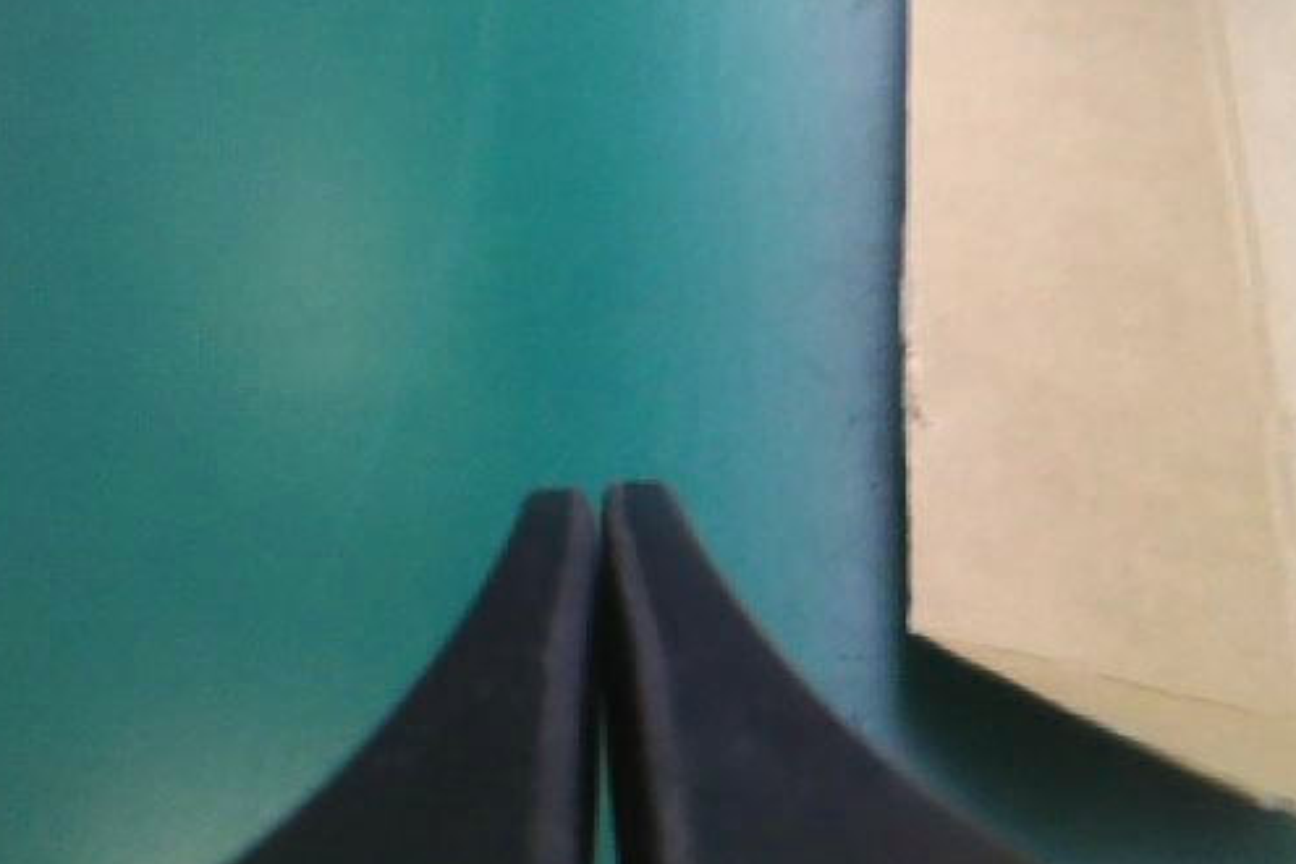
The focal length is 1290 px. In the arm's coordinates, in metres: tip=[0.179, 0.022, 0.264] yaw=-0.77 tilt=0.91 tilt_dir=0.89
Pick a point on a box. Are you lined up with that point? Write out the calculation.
Box: at (1166, 265)
Going straight down, the gripper lands at: (705, 835)
Error right in the picture: about 0.130 m
Error up in the picture: about 0.132 m
Picture right, in the arm's axes = (cos(yaw), sin(yaw)) = (cos(-0.77), sin(-0.77)) = (0.718, -0.696)
Picture up, in the arm's axes = (-sin(yaw), cos(yaw)) = (0.696, 0.718)
Move = error right * picture right + error up * picture up = 0.130 * (0.718, -0.696) + 0.132 * (0.696, 0.718) = (0.185, 0.004) m
New position = tip + move = (0.179, 0.022) + (0.185, 0.004) = (0.364, 0.026) m
Distance to move = sqrt(0.185^2 + 0.004^2) = 0.185 m
Lined up (within 0.02 m)? 0.185 >= 0.02, so no
